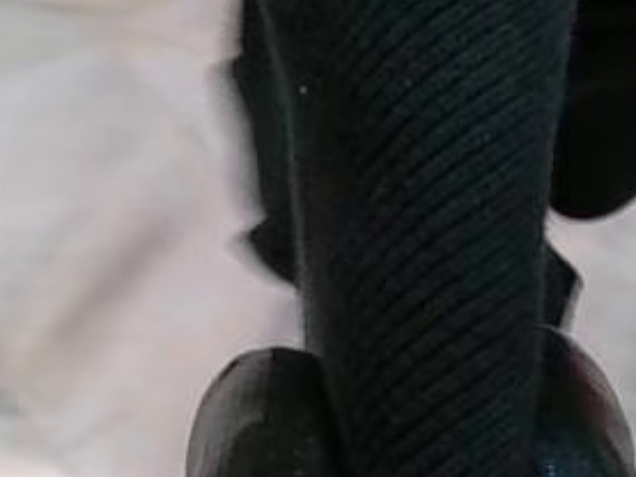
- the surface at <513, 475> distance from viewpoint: 6 cm.
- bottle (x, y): Bottle not found.
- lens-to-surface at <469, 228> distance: 6 cm.
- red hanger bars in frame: N.
